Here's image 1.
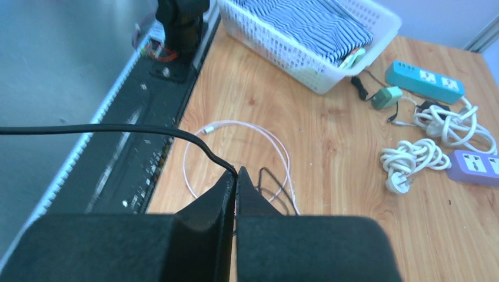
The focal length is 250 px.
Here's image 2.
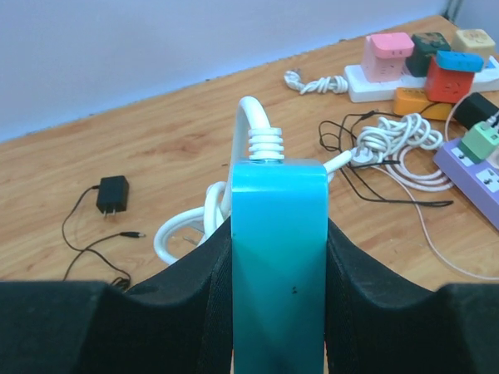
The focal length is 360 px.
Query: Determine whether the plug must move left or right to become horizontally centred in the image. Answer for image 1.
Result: left
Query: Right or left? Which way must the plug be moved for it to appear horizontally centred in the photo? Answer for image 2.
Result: right
